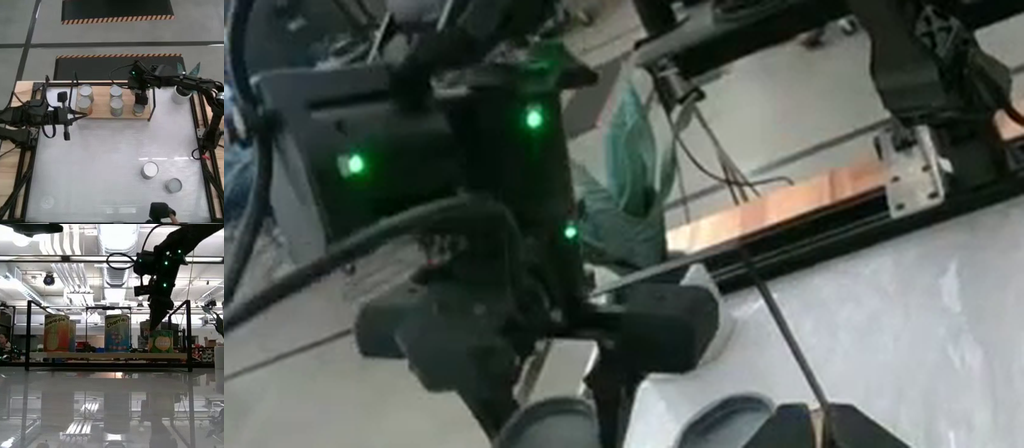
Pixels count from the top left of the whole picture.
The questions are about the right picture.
the spot at 586,330 depth (from camera): 39 cm
relative depth the spot at 300,378 wrt the spot at 814,253: 310 cm
range to the spot at 442,93: 36 cm
the spot at 274,412 or the spot at 436,83 farther away: the spot at 274,412
